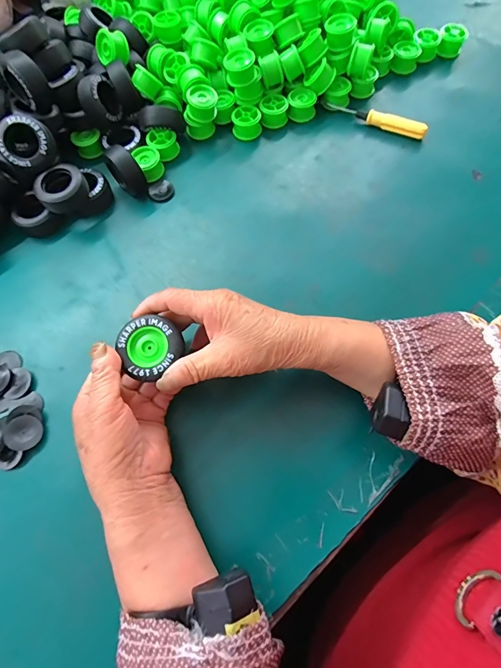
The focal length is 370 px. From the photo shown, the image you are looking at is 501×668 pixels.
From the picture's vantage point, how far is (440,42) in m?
0.472

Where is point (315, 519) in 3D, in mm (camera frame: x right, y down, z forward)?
(50, 142, 286)

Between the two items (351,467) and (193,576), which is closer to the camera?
(193,576)

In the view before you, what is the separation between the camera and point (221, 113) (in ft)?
1.449

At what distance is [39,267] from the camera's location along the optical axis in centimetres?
38.8

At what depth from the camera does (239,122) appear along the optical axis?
0.429 metres

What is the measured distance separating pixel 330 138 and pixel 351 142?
2.4 centimetres

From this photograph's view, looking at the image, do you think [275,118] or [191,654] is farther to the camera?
[275,118]

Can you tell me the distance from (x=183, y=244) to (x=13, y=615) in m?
0.339

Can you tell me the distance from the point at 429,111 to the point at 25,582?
0.622 m

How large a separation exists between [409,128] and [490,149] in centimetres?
9.1

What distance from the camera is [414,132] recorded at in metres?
0.424

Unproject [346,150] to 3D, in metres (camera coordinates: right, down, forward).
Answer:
(0.110, -0.211, 0.429)

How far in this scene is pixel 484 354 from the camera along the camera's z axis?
235mm

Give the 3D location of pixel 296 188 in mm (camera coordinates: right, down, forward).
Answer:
(51, -161, 414)

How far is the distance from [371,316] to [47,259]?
0.333 meters

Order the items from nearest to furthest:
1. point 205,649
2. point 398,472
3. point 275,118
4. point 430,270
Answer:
1. point 205,649
2. point 398,472
3. point 430,270
4. point 275,118

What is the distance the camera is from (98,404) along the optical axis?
24.9cm

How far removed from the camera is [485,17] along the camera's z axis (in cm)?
51.9

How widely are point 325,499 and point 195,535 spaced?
102 mm

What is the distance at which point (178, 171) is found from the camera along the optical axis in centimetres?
43.0

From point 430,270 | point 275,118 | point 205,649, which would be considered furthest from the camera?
point 275,118
